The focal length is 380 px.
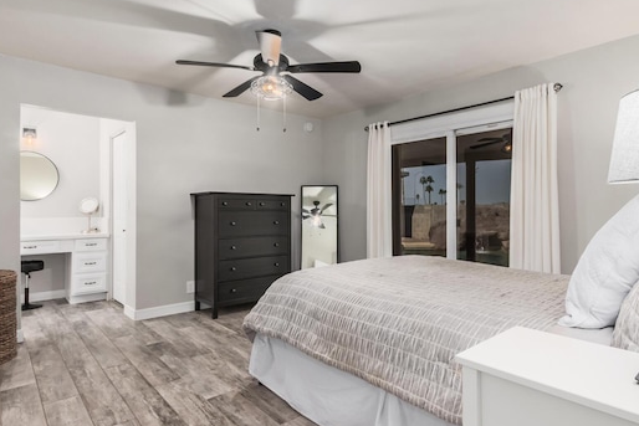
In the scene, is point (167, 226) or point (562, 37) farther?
point (167, 226)

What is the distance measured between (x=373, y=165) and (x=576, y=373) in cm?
378

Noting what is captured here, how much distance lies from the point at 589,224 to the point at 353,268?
6.72 feet

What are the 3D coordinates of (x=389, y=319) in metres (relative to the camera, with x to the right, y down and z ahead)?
(0.30, 0.46, 1.60)

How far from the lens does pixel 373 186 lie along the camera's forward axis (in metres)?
4.48

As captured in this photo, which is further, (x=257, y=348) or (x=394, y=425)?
(x=257, y=348)

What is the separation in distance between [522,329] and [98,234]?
5.00 m

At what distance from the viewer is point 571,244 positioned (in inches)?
122

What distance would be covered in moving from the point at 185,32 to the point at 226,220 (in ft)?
5.91

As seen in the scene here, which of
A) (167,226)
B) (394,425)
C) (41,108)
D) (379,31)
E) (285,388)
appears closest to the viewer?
(394,425)

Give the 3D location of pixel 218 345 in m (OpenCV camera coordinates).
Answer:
(-0.84, 1.11, 3.09)

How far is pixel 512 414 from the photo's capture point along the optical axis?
0.86 m

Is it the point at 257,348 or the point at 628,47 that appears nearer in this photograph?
the point at 257,348

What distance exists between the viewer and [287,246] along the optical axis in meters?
4.50

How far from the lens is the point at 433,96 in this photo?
4.10 metres

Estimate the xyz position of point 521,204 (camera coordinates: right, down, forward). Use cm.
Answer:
(177, -7, 330)

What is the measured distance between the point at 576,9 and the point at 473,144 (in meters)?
1.53

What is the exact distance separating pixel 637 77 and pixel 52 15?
13.5ft

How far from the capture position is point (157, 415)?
2.02 meters

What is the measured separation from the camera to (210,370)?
2.61 metres

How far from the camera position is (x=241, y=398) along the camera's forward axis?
7.27 feet

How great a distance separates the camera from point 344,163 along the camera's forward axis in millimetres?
5082

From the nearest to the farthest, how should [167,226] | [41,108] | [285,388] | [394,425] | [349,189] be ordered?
[394,425] → [285,388] → [41,108] → [167,226] → [349,189]
